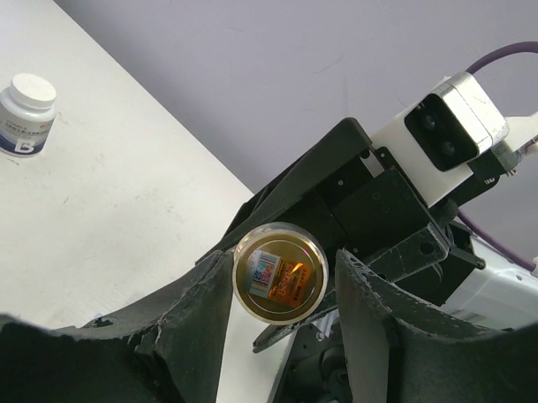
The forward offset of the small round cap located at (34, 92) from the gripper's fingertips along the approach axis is 24.0 cm.
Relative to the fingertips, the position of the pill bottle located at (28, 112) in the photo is higher.
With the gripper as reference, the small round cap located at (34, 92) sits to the left.
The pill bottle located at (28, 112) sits 35.8 cm from the camera.
